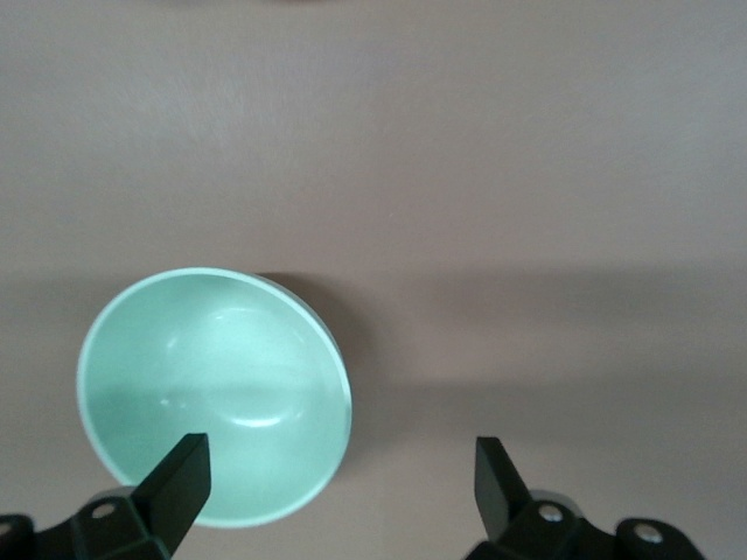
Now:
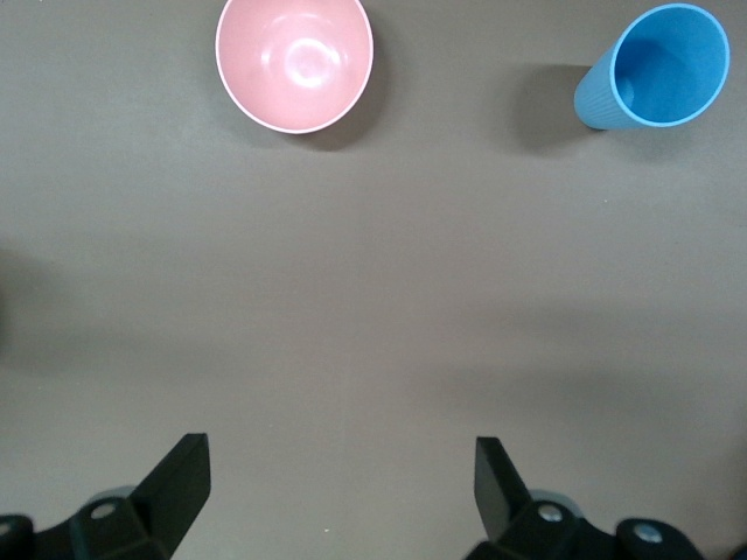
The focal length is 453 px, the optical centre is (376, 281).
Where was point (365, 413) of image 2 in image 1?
[415, 488]
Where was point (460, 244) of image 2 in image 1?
[577, 165]
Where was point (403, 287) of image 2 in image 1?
[470, 258]
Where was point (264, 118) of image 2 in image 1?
out of view
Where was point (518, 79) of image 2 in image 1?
out of view
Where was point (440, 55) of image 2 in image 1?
out of view
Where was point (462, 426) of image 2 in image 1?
[590, 499]
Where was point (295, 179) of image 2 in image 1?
[251, 66]
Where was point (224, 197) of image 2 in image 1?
[124, 117]
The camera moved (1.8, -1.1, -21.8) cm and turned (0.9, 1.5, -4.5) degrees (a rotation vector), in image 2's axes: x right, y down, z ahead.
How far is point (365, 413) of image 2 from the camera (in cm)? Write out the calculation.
In image 1: (415, 488)
Lens distortion: small
Corrected for the turn = (415, 488) rotated by (-0.9, -1.5, 4.5) degrees = (387, 498)
Shift in y = 498 - 413 = 85 px
Pixels from centre = 498 - 281 = 217 px
Depth = (focal length × move down - pixels from centre × move ahead) / shift = (453 × (-1.1) - 217 × (-21.8)) / 85 = (-498.3 - (-4730.6)) / 85 = 4232.3 / 85 = 49.8 cm
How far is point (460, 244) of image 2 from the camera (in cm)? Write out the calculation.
In image 1: (577, 165)
Lens distortion: small
Corrected for the turn = (577, 165) rotated by (-0.9, -1.5, 4.5) degrees = (570, 189)
Shift in x = 570 - 460 = 110 px
Pixels from centre = 570 - 376 = 194 px
Depth = (focal length × move right - pixels from centre × move ahead) / shift = (453 × 1.8 - 194 × (-21.8)) / 110 = (815.4 - (-4229.2)) / 110 = 5044.6 / 110 = 45.9 cm
